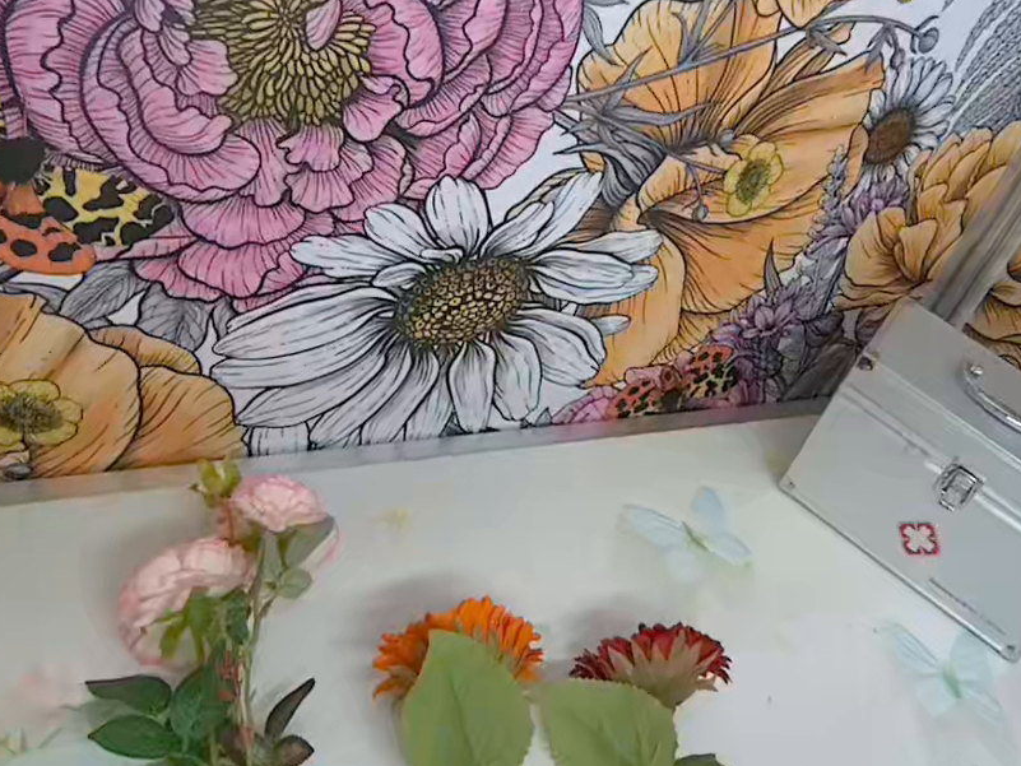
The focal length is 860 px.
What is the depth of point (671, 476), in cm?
78.6
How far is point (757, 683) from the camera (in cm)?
64.9
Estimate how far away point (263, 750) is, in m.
0.469
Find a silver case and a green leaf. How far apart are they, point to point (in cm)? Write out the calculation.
Silver case: pixel (942, 445), depth ≈ 73.1 cm
Green leaf: pixel (611, 727), depth ≈ 54.4 cm
Difference across the image ≈ 31.5 cm
Depth difference = 73.1 − 54.4 = 18.7 cm
Distance = √(difference across the image² + depth difference²) = √(31.5² + 18.7²) = 36.6 cm
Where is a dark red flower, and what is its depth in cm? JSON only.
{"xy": [671, 657], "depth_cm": 55.6}
